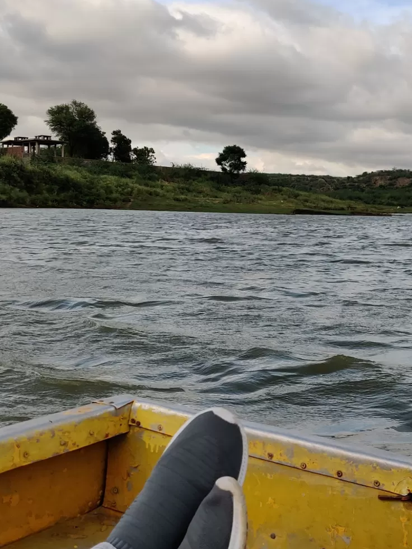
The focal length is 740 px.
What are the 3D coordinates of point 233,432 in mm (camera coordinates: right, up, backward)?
(57, -325, -1517)

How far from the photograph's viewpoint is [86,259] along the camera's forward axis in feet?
58.3

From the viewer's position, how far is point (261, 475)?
188cm

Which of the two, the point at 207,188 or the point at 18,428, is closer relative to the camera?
the point at 18,428

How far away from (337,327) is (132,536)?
26.2 ft

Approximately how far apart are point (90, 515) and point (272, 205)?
57821 mm

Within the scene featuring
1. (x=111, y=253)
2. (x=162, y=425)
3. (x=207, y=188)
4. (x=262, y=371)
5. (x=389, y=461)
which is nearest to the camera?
(x=389, y=461)

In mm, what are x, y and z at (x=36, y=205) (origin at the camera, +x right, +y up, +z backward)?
(-10959, 4437, -49768)

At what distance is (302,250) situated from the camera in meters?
23.0

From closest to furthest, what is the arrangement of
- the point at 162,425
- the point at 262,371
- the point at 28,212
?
1. the point at 162,425
2. the point at 262,371
3. the point at 28,212

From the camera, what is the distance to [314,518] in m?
1.79

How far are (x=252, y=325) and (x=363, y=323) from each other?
1453 millimetres

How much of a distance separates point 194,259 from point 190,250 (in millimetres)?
3100

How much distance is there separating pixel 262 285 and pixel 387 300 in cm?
267

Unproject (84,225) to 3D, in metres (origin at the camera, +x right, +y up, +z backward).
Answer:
(-5.18, 2.06, -32.51)

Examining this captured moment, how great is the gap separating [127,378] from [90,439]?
176 inches

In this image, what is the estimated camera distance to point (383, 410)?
5.55m

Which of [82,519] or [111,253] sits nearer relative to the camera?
[82,519]

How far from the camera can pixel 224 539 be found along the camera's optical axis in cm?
129

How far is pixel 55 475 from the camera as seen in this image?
2.05 metres

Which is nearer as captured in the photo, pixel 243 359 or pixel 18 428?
pixel 18 428

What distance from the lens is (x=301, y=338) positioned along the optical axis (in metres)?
8.37

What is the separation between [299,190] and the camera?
225 ft
